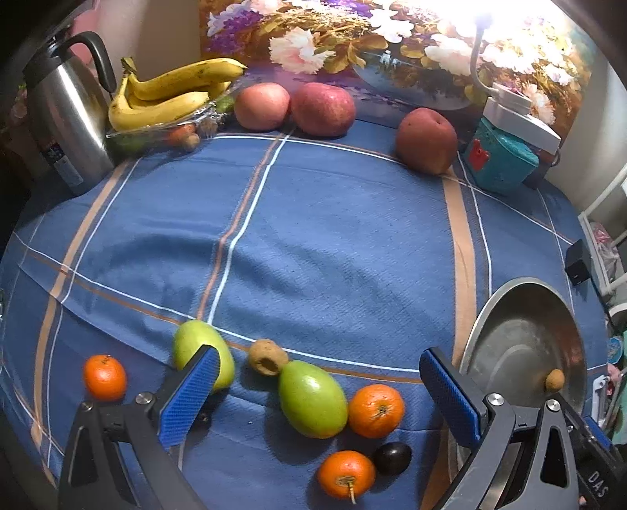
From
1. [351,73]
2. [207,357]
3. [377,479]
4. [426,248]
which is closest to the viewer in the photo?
[207,357]

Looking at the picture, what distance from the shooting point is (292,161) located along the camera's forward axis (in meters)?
0.231

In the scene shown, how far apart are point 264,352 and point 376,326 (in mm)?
81

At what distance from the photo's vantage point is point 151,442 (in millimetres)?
43

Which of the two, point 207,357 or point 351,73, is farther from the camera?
point 351,73

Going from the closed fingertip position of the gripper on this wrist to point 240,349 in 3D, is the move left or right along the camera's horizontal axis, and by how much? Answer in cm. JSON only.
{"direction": "left", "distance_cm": 5.4}

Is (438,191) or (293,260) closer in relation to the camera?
(293,260)

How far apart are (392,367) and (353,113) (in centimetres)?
26.5

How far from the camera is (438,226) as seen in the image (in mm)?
206

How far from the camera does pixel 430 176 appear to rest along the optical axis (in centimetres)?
23.7

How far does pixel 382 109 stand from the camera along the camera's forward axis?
0.261 m

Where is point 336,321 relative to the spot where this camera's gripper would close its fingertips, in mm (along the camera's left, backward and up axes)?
(-14, -38, 2)

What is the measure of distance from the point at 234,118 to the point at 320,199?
180 millimetres

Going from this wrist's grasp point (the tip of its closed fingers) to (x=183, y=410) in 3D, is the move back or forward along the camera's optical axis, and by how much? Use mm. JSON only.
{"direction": "back", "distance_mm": 61}

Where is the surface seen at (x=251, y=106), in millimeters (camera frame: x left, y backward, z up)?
(75, -219, 195)

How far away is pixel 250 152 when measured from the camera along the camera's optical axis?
23.6cm

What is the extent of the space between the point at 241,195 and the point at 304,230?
7.4 cm

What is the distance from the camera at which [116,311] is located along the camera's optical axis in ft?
0.513

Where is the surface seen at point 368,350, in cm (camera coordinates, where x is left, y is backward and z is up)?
(-3.6, -16.1, -5.2)

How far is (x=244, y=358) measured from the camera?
0.155 metres

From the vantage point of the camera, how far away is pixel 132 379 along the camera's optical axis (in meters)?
0.137

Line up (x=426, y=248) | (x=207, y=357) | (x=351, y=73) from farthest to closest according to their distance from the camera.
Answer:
(x=351, y=73) > (x=426, y=248) > (x=207, y=357)

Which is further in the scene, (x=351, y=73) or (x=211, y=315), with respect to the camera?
(x=351, y=73)

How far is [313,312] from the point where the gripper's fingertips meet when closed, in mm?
41

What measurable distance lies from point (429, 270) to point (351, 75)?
10.28 inches

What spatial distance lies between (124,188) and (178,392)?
283mm

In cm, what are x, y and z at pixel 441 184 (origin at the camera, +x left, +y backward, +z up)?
(-14.2, -23.4, 10.4)
